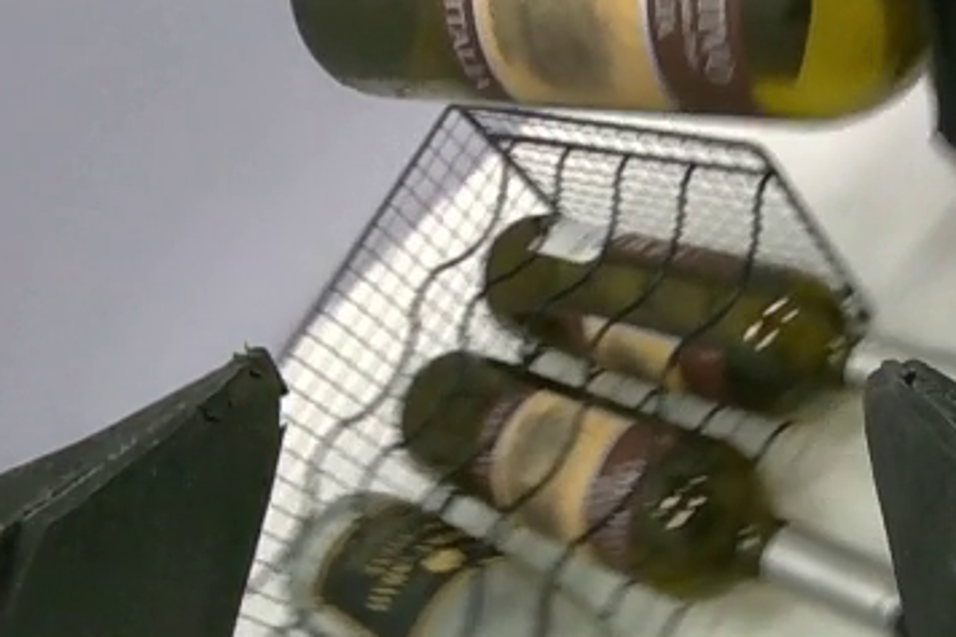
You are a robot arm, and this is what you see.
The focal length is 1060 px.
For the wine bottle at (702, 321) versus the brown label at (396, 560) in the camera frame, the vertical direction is up.
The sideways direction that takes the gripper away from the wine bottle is left.
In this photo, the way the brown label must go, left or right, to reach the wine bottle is right.
